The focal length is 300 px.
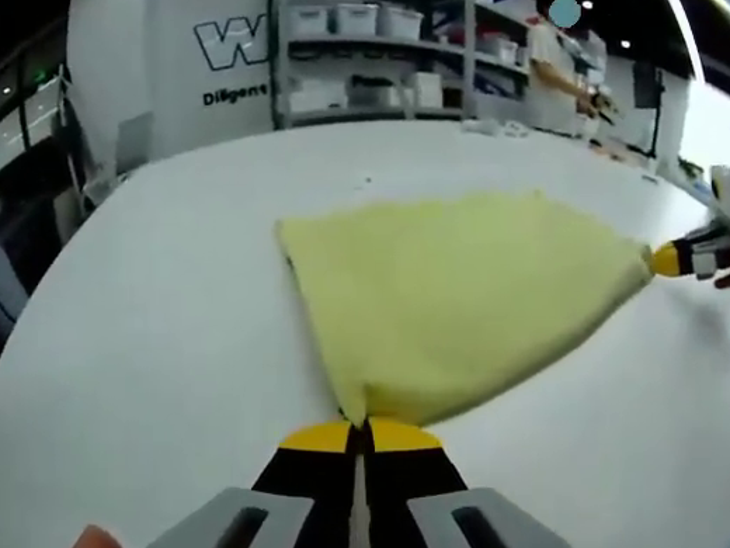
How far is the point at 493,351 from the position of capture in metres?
0.142

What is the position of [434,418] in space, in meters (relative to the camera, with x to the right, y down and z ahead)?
(0.032, 0.065, 0.123)

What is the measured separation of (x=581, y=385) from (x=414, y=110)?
2.375 meters

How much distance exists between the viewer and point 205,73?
1703 mm

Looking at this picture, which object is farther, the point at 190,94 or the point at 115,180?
the point at 190,94

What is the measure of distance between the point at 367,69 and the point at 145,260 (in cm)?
271.7

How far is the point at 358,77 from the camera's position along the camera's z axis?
225.9 cm

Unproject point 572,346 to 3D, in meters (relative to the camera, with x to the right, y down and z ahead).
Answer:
(0.129, 0.043, 0.150)

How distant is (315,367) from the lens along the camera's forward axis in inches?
5.98

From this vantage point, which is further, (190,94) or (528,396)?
(190,94)

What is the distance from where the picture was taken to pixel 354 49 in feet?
6.823

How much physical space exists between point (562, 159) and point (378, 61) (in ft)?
7.491

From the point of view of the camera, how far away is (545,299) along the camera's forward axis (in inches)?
6.87

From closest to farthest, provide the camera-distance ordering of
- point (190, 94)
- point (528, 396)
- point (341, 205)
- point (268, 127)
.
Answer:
point (528, 396)
point (341, 205)
point (190, 94)
point (268, 127)

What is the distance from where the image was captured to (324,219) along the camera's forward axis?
0.265 meters

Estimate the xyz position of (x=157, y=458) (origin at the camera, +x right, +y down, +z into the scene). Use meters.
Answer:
(-0.101, 0.089, 0.099)

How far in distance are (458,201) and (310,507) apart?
0.304 metres

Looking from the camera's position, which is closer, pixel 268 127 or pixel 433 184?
pixel 433 184

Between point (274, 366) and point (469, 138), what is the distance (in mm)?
798

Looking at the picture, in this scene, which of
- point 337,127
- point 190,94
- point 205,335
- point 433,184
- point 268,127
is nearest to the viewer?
point 205,335

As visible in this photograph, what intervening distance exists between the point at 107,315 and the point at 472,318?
0.275m

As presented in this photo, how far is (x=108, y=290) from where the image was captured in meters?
0.203

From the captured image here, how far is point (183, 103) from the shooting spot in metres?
1.747
